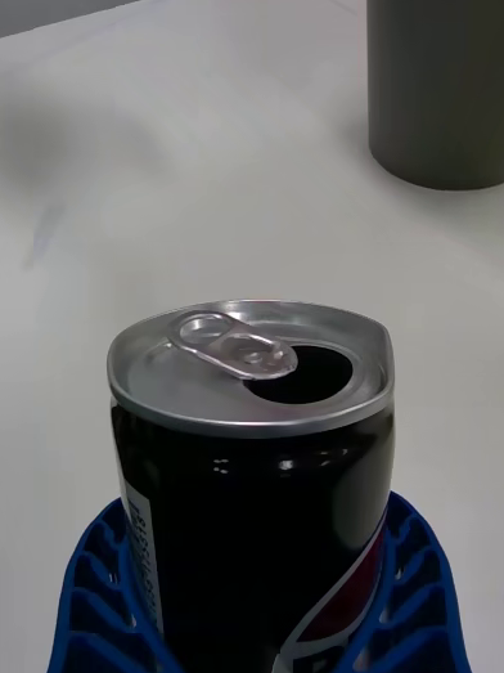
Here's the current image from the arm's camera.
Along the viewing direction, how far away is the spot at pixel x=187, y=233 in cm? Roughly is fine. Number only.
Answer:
44
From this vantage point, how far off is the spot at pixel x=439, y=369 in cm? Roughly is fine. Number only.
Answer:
34
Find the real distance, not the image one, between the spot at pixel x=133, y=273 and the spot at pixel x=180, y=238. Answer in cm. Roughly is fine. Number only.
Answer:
5
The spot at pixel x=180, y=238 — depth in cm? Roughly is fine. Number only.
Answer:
44
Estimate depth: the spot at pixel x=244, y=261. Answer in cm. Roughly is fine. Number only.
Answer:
41
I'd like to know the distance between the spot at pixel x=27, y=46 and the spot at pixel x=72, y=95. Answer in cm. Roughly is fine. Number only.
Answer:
20
